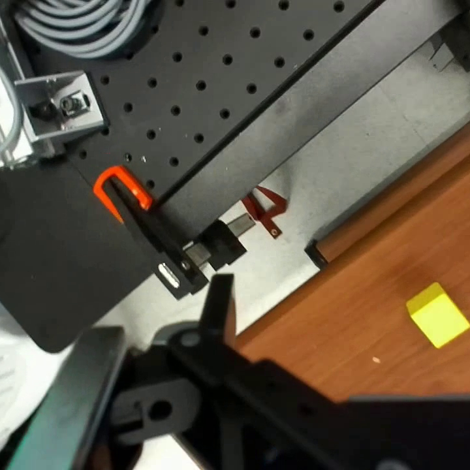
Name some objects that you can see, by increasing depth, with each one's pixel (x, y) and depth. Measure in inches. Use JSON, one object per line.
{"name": "coiled grey cable", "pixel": [89, 29], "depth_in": 12.7}
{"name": "black perforated metal board", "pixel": [201, 71], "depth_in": 13.0}
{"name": "black clamp", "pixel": [117, 188], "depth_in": 13.7}

